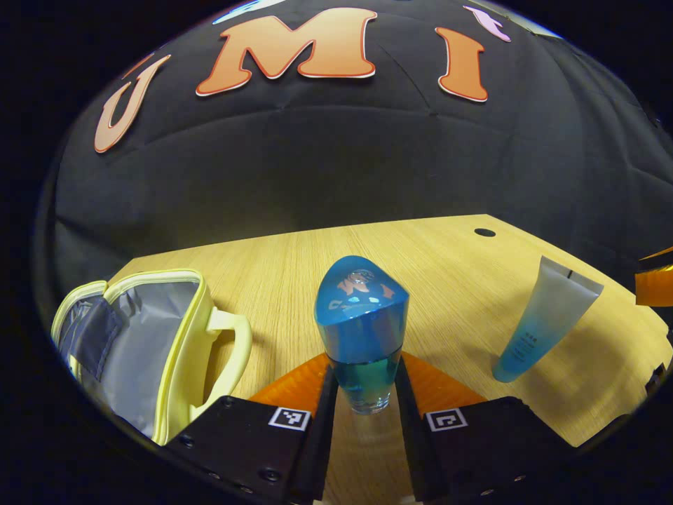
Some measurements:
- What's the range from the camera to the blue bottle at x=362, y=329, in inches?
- about 3.0 inches
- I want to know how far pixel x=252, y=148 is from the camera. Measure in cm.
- about 39.2 centimetres
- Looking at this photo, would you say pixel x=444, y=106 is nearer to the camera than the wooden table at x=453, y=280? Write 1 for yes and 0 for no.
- 0
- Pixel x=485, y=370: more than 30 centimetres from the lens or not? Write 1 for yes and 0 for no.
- 0
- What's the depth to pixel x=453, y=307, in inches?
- about 9.6 inches
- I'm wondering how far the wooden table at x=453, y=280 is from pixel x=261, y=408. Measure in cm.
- about 30.3 centimetres
